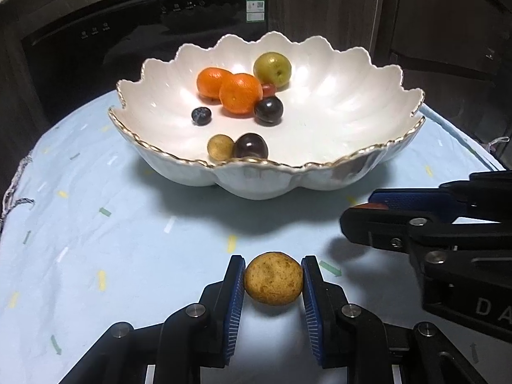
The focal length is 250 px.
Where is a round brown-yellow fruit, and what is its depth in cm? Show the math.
Position in the image: (272, 278)
Endpoints: (271, 305), (276, 251)
Apparent size = √((276 − 271)² + (305 − 251)²) = 54 px
Actual size ≈ 2.4 cm
Distance from the camera = focal length × actual size ÷ apparent size = 250 × 2.4 ÷ 54 = 11.1 cm
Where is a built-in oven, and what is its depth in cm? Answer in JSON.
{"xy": [92, 38], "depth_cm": 36.6}
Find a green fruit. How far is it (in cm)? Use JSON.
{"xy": [272, 68], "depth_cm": 27.5}
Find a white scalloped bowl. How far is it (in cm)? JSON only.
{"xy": [350, 115], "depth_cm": 25.9}
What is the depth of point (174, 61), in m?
0.260
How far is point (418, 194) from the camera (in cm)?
11.9
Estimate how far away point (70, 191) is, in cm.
18.9
